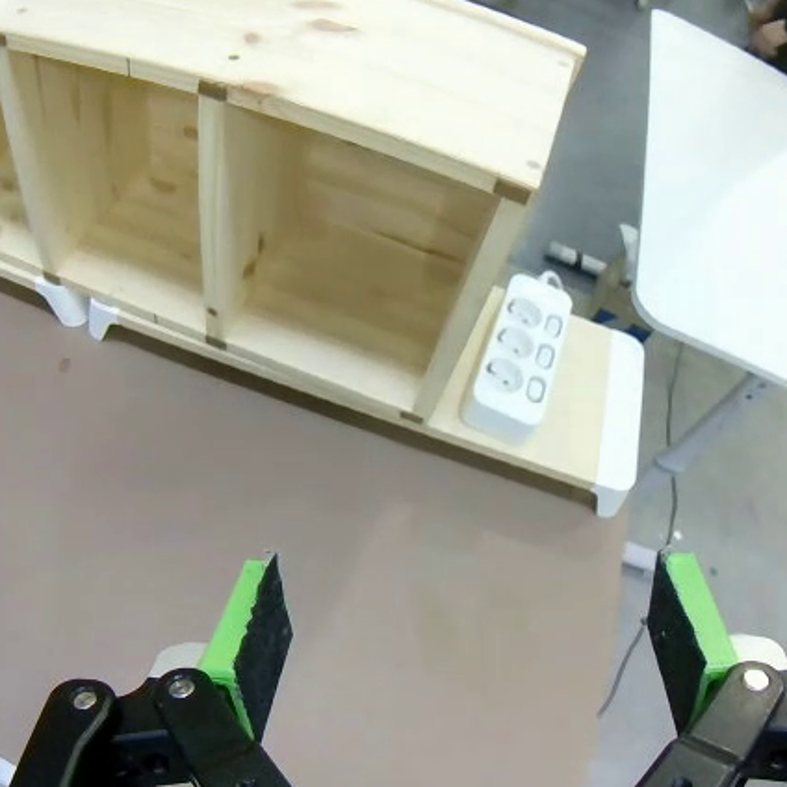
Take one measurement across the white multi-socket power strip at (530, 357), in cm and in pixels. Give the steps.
Real span ≈ 6.9 cm
Edges: (488, 341), (556, 367)
Apparent span = √((556 - 488)² + (367 - 341)²) = 73 px
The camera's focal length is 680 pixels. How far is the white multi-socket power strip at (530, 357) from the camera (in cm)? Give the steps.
Depth = focal length × real span / apparent span = 680 × 6.9 / 73 = 64.3 cm
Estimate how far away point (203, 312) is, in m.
0.585
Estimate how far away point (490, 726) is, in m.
0.525
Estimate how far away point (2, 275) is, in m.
0.571
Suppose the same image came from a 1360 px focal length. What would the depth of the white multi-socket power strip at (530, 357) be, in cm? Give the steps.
Depth = focal length × real span / apparent span = 1360 × 6.9 / 73 = 128.5 cm
